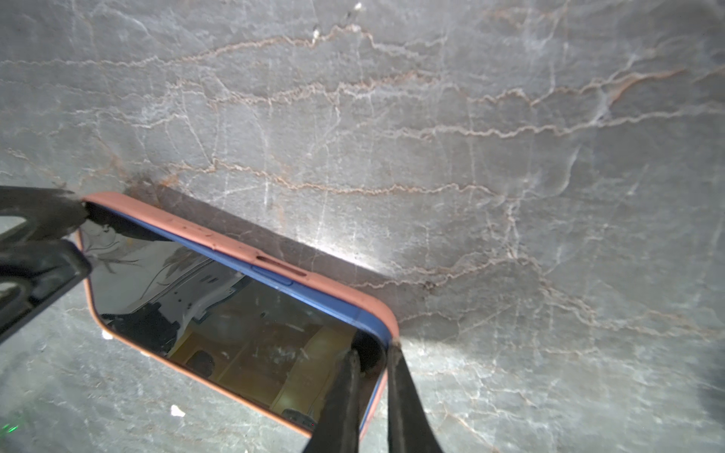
- Should a centred tool travel away from or towards the right side of the frame to grab the salmon phone case at 219,239?
- away from
- Of left or right, which half of the picture lacks the blue phone at 235,313?
- right
